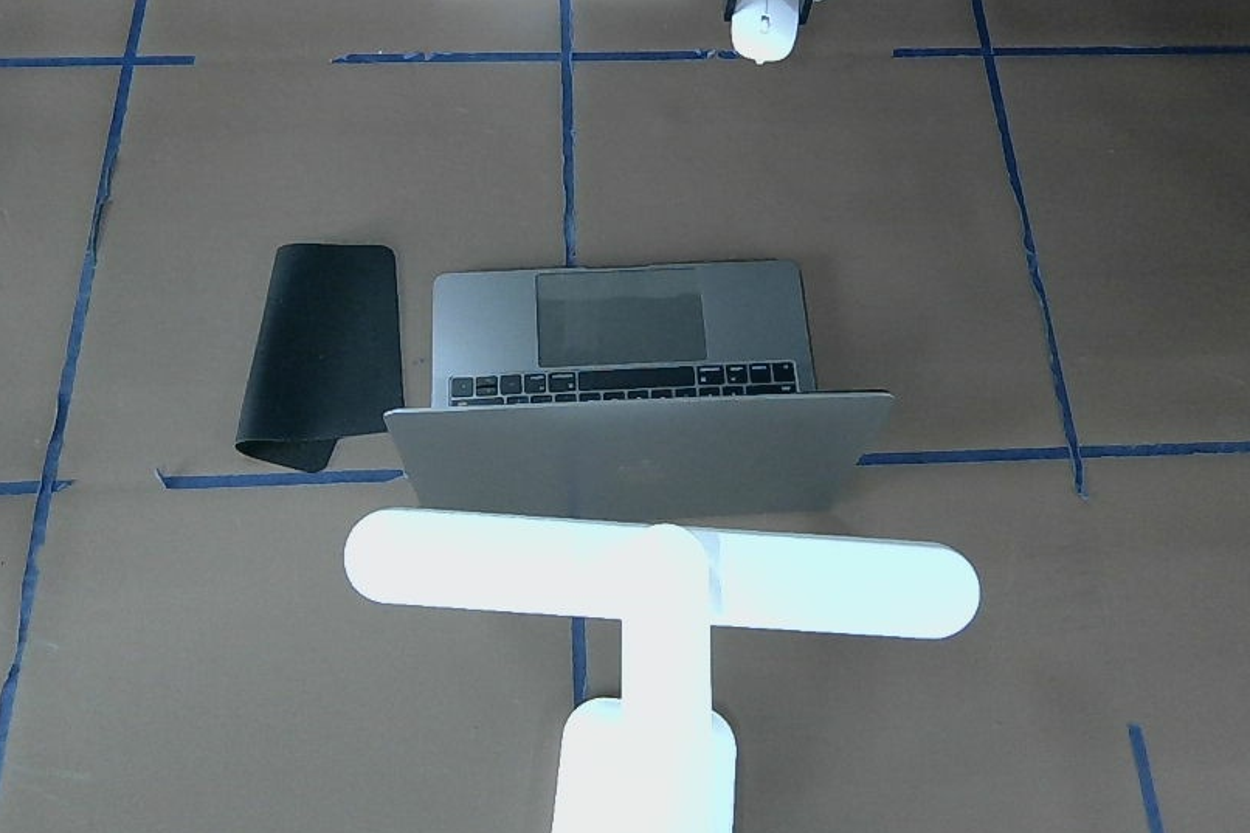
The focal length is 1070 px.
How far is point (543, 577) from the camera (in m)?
0.467
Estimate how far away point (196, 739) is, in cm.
74.8
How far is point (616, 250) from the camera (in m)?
0.915
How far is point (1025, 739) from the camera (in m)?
0.765
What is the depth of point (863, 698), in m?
0.774
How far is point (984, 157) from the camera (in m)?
0.972
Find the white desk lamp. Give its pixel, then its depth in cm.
(645, 785), 42.2 cm
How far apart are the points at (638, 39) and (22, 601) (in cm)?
69.1
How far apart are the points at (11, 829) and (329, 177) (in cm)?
53.7
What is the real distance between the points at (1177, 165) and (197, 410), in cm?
87.5
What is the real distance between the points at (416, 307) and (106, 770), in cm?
39.8
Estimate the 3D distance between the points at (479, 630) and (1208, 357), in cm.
63.4
